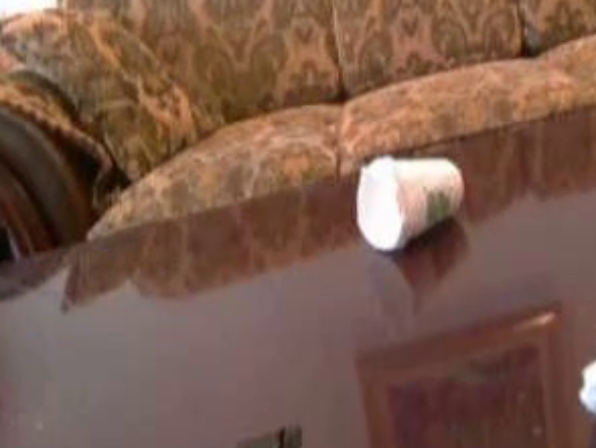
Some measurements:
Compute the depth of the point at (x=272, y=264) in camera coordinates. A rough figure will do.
70 centimetres
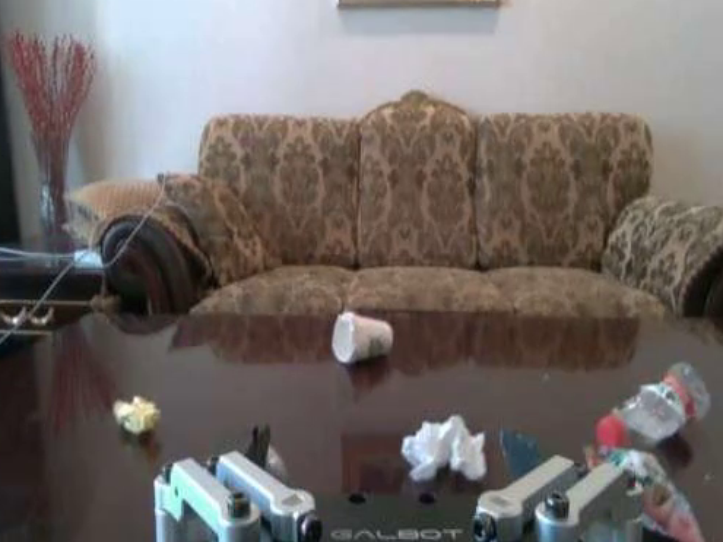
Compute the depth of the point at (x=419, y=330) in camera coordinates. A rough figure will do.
102 centimetres
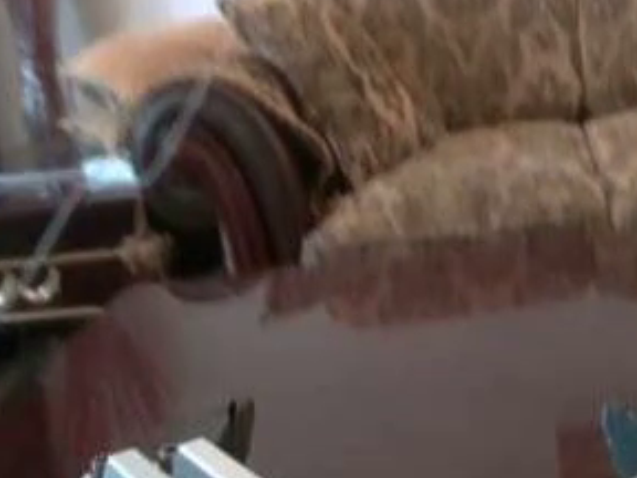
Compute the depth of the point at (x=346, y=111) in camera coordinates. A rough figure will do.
134 centimetres
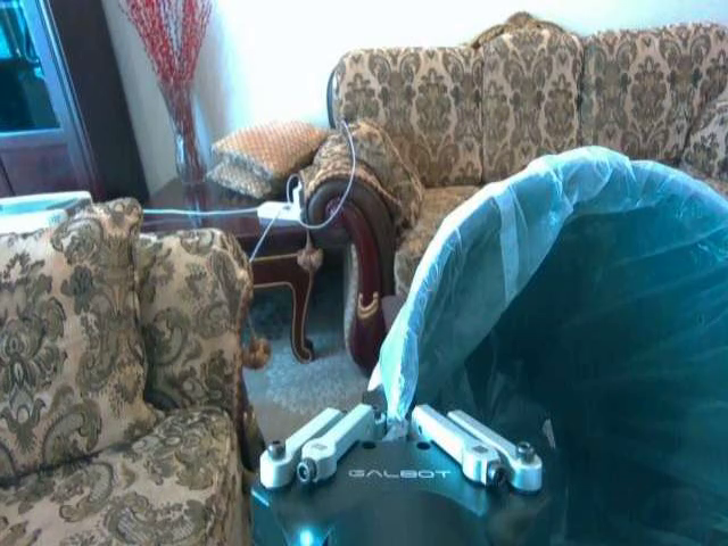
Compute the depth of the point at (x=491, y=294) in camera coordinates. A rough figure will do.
19 centimetres
